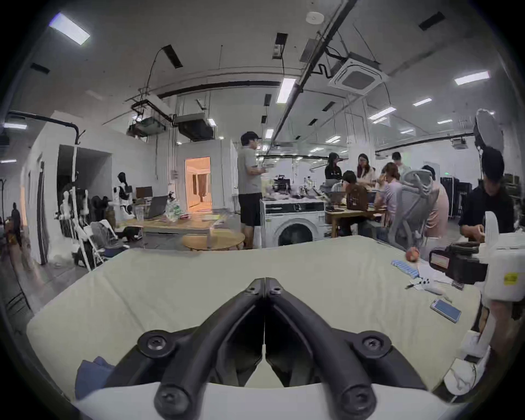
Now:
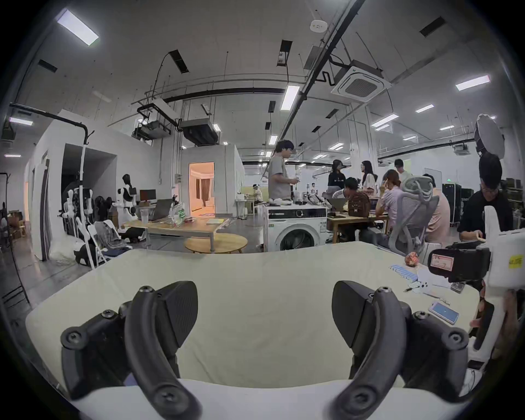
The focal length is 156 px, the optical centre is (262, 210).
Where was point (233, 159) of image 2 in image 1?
[229, 153]
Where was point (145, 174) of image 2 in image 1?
[141, 171]
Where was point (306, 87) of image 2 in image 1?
[302, 80]
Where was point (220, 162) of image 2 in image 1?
[216, 157]
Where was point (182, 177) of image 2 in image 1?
[178, 173]
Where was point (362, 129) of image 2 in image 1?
[360, 122]
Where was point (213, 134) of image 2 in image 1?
[209, 129]
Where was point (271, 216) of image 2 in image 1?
[268, 210]
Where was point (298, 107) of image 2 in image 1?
[294, 99]
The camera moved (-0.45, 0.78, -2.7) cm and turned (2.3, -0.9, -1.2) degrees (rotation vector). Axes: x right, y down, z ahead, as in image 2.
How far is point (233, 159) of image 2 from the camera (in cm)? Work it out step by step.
In image 1: (229, 153)
Lens distortion: small
Corrected for the turn = (229, 153) rotated by (-2.3, 0.9, 1.2) degrees = (233, 160)
Disparity in y = 160 - 159 = 1 px, too small to triangulate
Depth: about 598.2 cm
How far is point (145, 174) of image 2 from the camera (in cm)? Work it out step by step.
In image 1: (141, 171)
Lens distortion: too large to triangulate
Depth: about 430.9 cm
